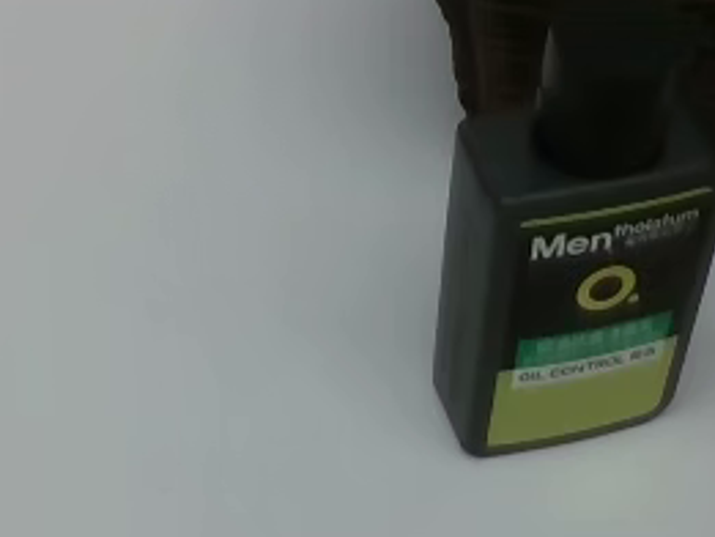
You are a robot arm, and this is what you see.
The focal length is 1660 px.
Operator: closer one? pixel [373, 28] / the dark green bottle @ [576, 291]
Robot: The dark green bottle @ [576, 291]
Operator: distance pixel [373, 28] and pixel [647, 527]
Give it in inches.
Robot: 10.0 inches
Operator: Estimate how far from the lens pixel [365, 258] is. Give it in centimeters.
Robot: 58.7 centimeters
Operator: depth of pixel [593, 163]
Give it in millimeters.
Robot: 455 millimeters
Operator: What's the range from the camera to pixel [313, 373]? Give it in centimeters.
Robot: 55.0 centimeters
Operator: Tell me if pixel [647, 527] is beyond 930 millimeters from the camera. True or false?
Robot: False
